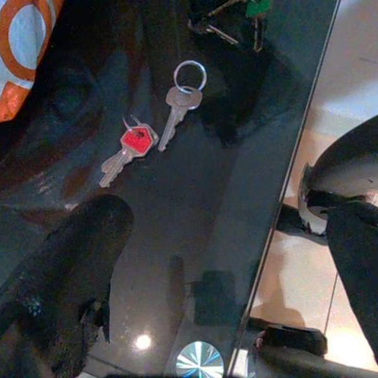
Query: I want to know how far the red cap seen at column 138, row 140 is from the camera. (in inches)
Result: 9.4
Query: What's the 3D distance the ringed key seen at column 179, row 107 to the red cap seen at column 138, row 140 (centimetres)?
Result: 4.1
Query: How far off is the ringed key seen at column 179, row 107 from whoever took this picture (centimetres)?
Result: 24.7
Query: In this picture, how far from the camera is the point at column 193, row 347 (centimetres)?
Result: 21.3
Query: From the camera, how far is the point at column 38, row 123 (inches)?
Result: 10.1
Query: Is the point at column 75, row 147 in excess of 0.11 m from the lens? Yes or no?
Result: yes
